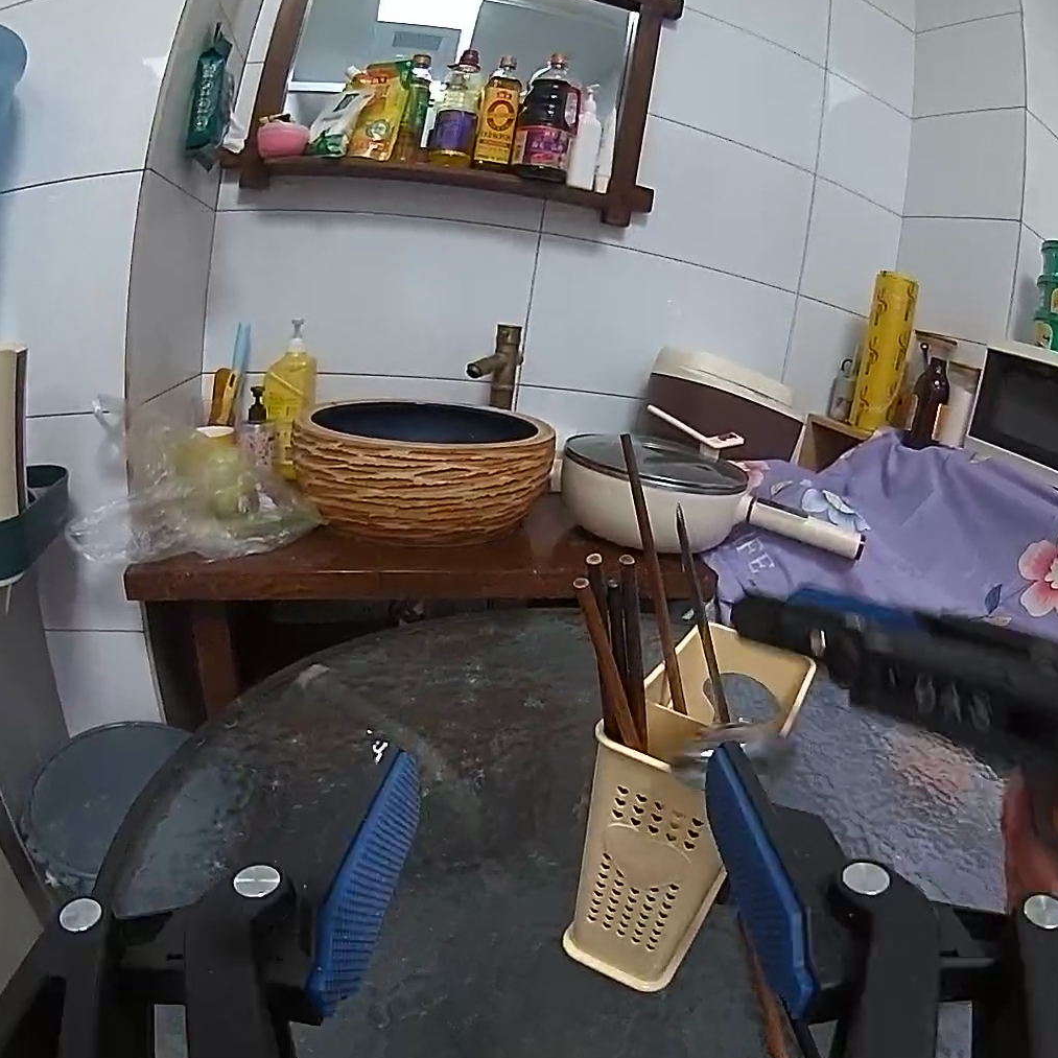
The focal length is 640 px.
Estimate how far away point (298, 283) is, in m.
0.971
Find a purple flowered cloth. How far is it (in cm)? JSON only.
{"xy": [1038, 557], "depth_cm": 83.8}
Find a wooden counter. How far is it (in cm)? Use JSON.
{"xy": [412, 572], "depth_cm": 76.7}
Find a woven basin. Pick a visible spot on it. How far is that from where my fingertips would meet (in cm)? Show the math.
Where the fingertips would meet: at (564, 757), depth ≈ 13.1 cm
Woven basin: at (427, 473), depth ≈ 75.7 cm
Ahead = object depth − fingertip depth = 75.7 − 13.1 = 62.6 cm
Right of the fingertips ≈ -16.7 cm
Down from the fingertips ≈ -17.6 cm
Straight-line distance = √(ahead² + right² + down²) = √(62.6² + (-16.7)² + (-17.6)²) = 67.1 cm
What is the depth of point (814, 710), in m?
0.602
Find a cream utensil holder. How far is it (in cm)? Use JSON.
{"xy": [657, 828], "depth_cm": 25.9}
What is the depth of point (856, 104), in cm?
109.1
